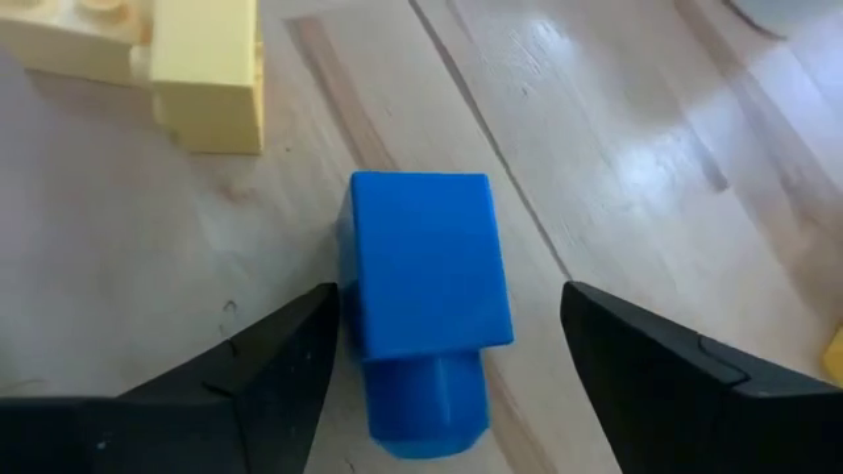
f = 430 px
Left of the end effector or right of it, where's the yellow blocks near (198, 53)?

left

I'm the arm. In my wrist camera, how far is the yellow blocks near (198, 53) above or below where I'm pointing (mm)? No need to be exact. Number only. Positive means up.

+60

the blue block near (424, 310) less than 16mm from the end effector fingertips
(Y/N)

N.

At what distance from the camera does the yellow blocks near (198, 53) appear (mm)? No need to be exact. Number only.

81

